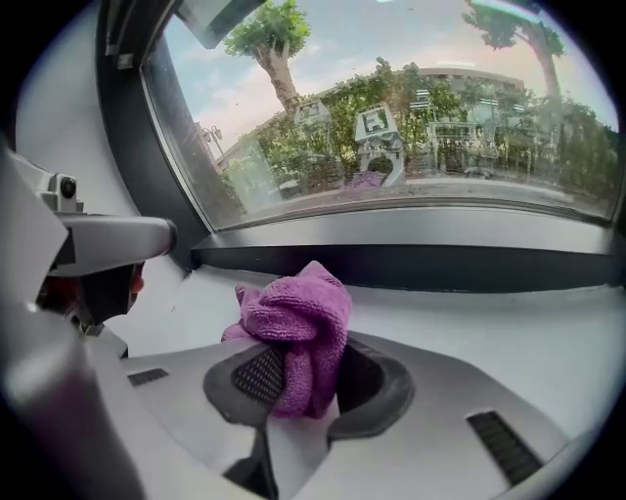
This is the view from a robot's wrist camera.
What's the camera depth reading for the bottom rail at x=439, y=264?
Options: 0.094 m | 0.026 m | 0.050 m
Answer:
0.094 m
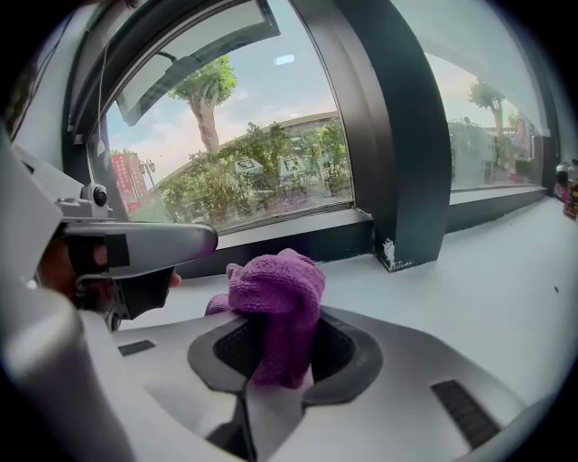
What's the camera depth reading for the spot at x=340, y=255?
Options: 0.307 m | 0.177 m | 0.530 m | 0.103 m
Answer:
0.177 m
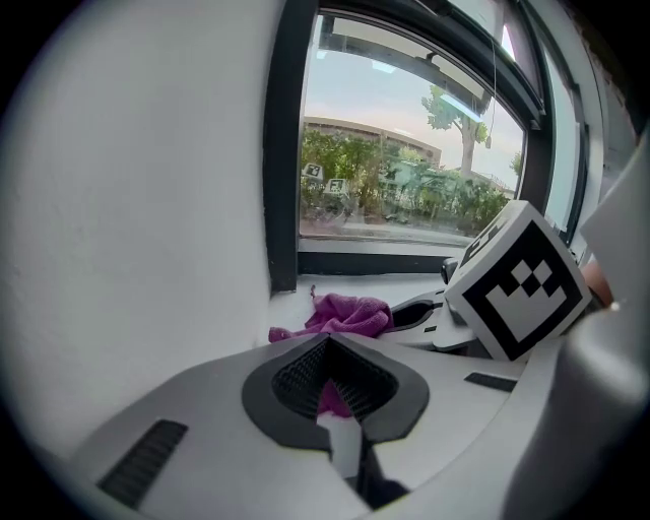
What's the camera depth reading for the spot at x=392, y=305?
Options: 0.148 m | 0.256 m | 0.085 m
Answer:
0.256 m
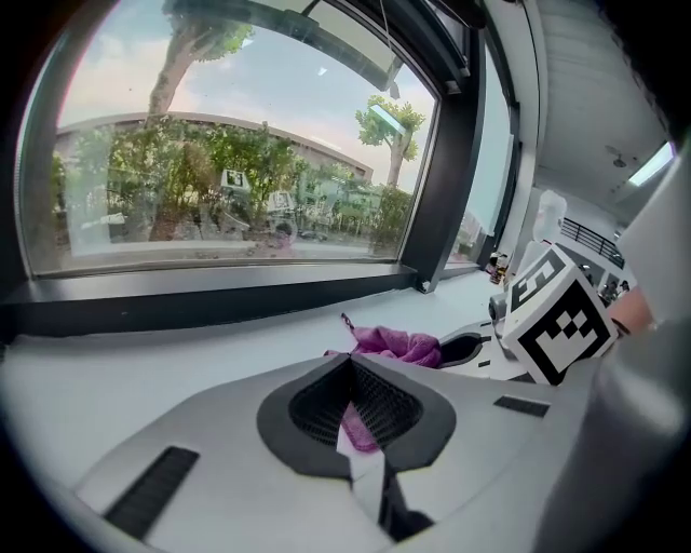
What's the camera depth reading for the cloth at x=396, y=344?
Options: 0.124 m | 0.178 m
Answer:
0.178 m
